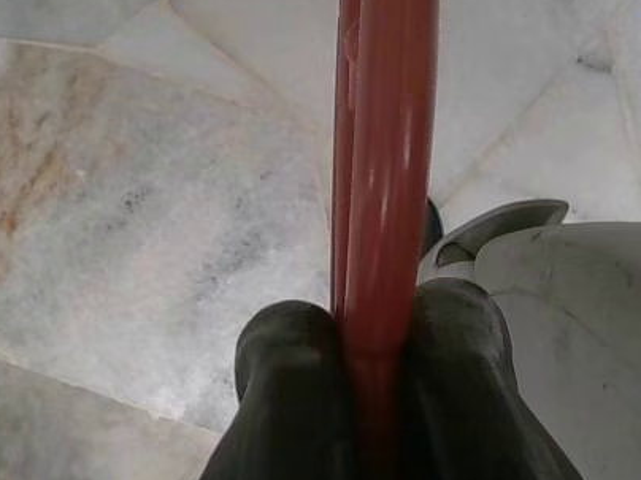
How far is the surface at (503, 357) to the pale marble floor located at (73, 219) in cm? Just the number.
Answer: 62.7
Need depth of the surface at (3, 274) from the camera. Answer in cm. Just the number.
Answer: 65.5
Find the distance between the surface at (42, 159) and the camera. Answer in cm. Just the number.
Answer: 62.4
Can you tell if the surface at (364, 189) is closer to the camera than the pale marble floor located at (73, 219)?
Answer: yep
What's the distance to the surface at (464, 306) from the camera position in cm? Just the number.
Answer: 8.1
